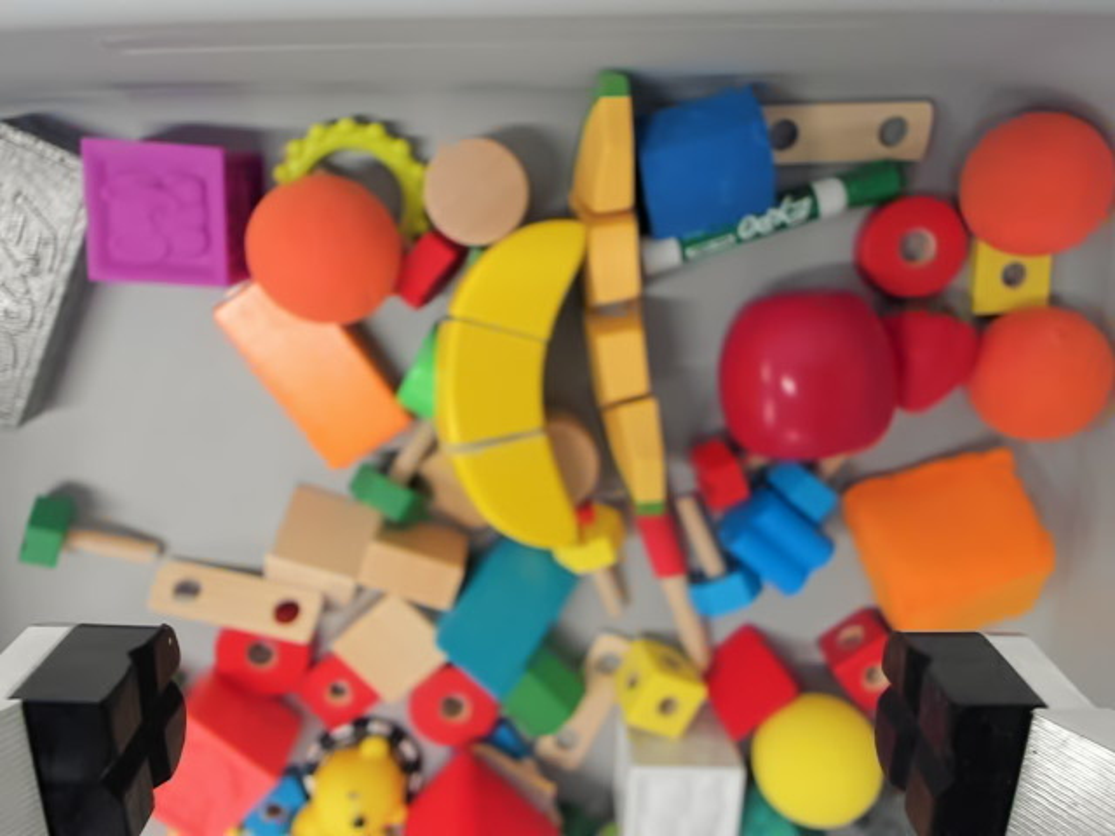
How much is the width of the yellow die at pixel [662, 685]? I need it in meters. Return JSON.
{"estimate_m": 0.046}
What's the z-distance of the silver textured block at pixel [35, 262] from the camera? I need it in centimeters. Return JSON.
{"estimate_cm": 37.7}
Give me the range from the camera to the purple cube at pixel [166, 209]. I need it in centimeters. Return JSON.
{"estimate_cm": 35.0}
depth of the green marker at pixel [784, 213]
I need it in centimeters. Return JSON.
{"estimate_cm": 39.5}
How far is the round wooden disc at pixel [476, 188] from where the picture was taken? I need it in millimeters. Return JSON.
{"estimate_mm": 361}
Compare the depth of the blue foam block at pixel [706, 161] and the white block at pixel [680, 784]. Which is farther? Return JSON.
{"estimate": "white block"}
